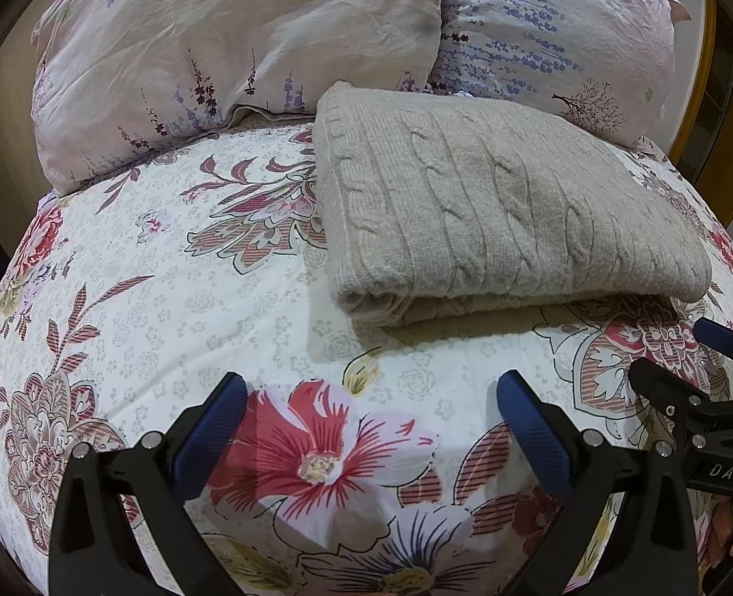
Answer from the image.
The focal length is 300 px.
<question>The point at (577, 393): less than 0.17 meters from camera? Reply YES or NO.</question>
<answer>YES</answer>
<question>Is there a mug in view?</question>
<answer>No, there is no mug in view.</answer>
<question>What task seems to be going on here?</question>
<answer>folding a knitted garment</answer>
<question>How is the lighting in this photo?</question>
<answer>indoor light, fairly even, slightly dim at the edges</answer>
